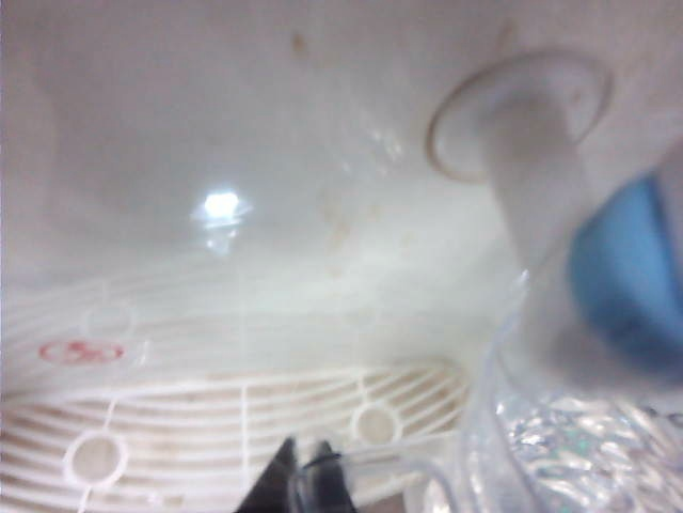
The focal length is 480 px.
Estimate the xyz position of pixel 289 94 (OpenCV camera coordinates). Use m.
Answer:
(-0.010, -0.027, 0.079)

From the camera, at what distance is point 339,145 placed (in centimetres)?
9.2

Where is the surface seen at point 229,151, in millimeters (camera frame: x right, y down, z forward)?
(-22, -20, 89)

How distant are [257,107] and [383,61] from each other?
0.022 metres

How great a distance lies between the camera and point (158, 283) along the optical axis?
0.134 m

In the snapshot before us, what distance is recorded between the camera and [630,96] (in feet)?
0.298

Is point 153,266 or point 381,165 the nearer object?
point 381,165

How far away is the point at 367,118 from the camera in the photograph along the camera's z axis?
86mm

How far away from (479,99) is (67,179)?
0.076 meters

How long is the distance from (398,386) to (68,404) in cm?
15.0

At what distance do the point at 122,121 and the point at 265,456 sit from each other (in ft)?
0.588

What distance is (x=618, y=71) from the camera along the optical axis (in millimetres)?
85

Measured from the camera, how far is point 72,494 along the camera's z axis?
0.201m

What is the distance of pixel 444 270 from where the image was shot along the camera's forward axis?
153mm

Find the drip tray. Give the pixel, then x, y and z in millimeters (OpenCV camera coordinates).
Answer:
[215, 429], at (-61, 77, 220)

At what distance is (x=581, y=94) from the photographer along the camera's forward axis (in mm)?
89

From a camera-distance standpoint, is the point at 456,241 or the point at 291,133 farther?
the point at 456,241

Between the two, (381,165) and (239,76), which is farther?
(381,165)
